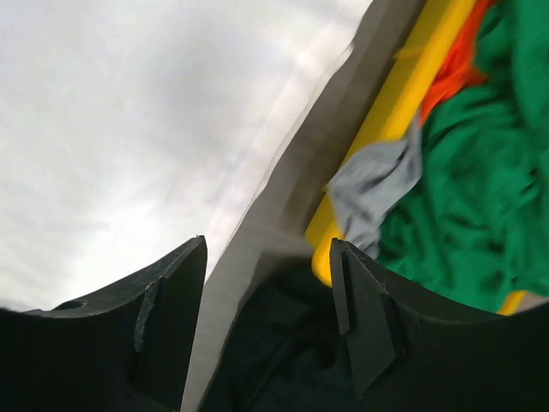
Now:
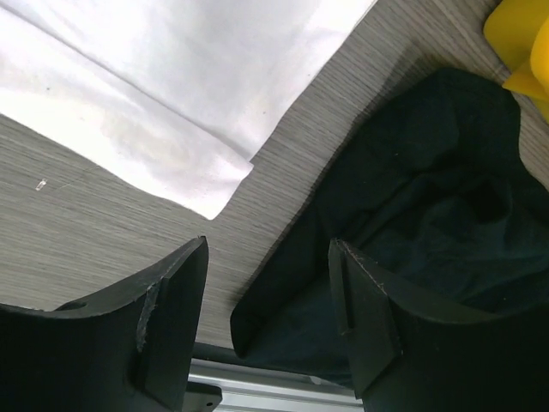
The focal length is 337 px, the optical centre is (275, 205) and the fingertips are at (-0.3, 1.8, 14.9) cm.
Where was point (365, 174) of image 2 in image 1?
[253, 339]
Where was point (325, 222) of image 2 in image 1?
[234, 376]
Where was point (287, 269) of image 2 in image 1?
out of view
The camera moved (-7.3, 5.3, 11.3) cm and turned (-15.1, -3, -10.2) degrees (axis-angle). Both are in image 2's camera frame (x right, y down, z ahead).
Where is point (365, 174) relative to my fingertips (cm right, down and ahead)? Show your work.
Match in image 1: (253, 339)
Lens distortion: small
With the camera's turn undone = (253, 339) rotated by (15.1, 3, 10.2) degrees = (257, 240)
Disparity in x = 257 - 365 = -108 px
Pixels from centre = 257 - 275 = -18 px
Depth = (focal length · move right - pixels from centre · move ahead) / disparity = (337 · (-7.3) - (-18) · 11.3) / (-108) = (-2460.1 - (-203.4)) / (-108) = -2256.7 / (-108) = 20.9 cm
Right of the camera = (x - centre x) · depth / focal length = (365 - 275) · 20.9 / 337 = 5.6 cm
Down from the camera = (y - centre y) · depth / focal length = (174 - 205) · 20.9 / 337 = -1.9 cm
Offset = (right, down, depth) - fingertips = (5.6, -1.9, 20.9) - (-0.3, 1.8, 14.9) = (5.9, -3.7, 6.0) cm
Is that point where the fingertips would close? no
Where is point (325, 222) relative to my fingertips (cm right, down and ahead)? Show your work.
Match in image 1: (234, 376)
Lens distortion: small
With the camera's turn undone = (234, 376) rotated by (15.1, 3, 10.2) degrees = (235, 268)
Disparity in x = 235 - 325 = -90 px
Pixels from centre = 235 - 275 = -40 px
Depth = (focal length · move right - pixels from centre · move ahead) / disparity = (337 · (-7.3) - (-40) · 11.3) / (-90) = (-2460.1 - (-452)) / (-90) = -2008.1 / (-90) = 22.3 cm
Right of the camera = (x - centre x) · depth / focal length = (325 - 275) · 22.3 / 337 = 3.3 cm
Down from the camera = (y - centre y) · depth / focal length = (222 - 205) · 22.3 / 337 = 1.1 cm
Offset = (right, down, depth) - fingertips = (3.3, 1.1, 22.3) - (-0.3, 1.8, 14.9) = (3.6, -0.7, 7.4) cm
Is that point where the fingertips would close? no
